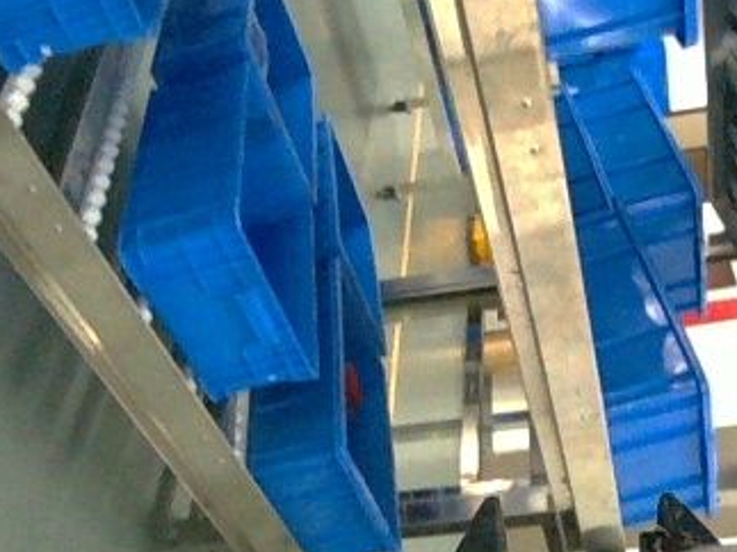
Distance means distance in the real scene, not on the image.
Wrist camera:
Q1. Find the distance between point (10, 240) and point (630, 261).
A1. 93.0 cm

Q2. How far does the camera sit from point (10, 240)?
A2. 109.5 cm

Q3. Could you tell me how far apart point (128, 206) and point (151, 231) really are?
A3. 4.0 cm

